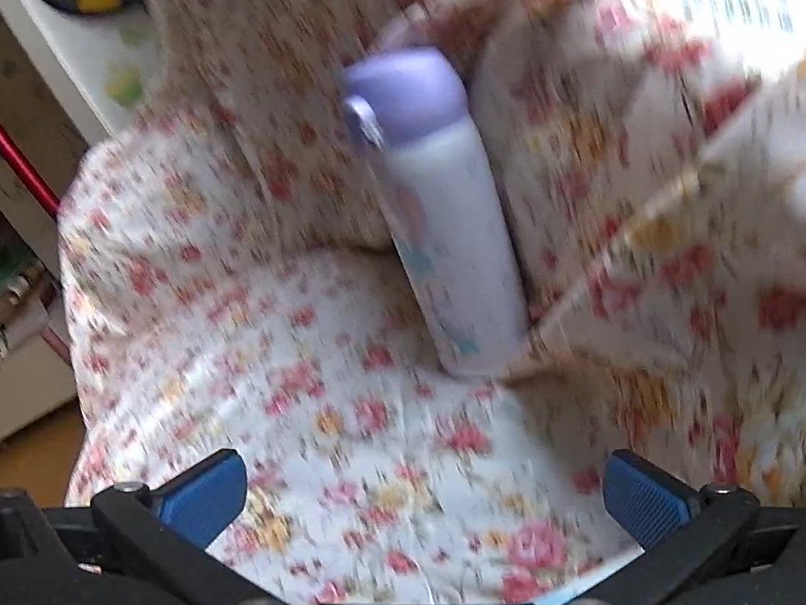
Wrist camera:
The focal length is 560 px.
[request] What does the lilac bottle measure across? Round it.
[reply] Best guess: 6cm.
[request] Quick check: how far is the floral sheet at (769, 287) from the lilac bottle at (413, 125)? Round it.
[reply] Looks like 18cm.
[request] For this image, determine the depth of the lilac bottle. Round it.
[reply] Maybe 25cm.
[request] How far away does the floral sheet sit from the point where this was shot? Round it.
[reply] 12cm from the camera.
